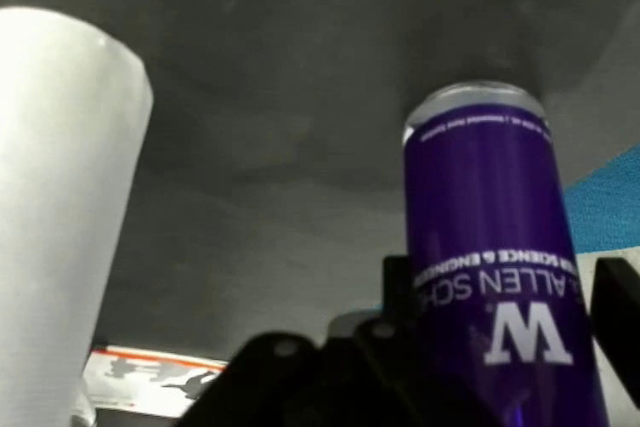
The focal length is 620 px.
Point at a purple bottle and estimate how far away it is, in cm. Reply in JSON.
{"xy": [502, 324], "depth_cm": 13.9}
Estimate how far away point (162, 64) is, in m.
0.191
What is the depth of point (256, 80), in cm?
19.9
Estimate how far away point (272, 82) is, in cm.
20.0
